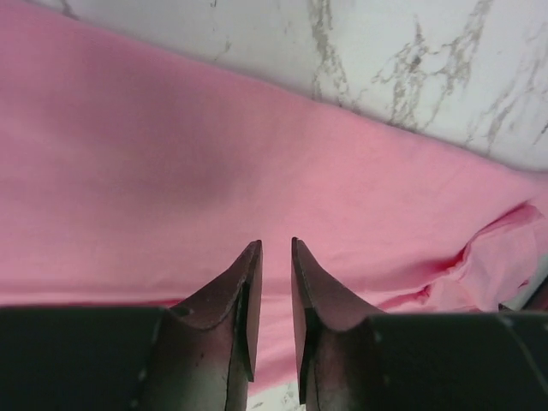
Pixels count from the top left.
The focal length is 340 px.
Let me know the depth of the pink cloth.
13.8 cm.
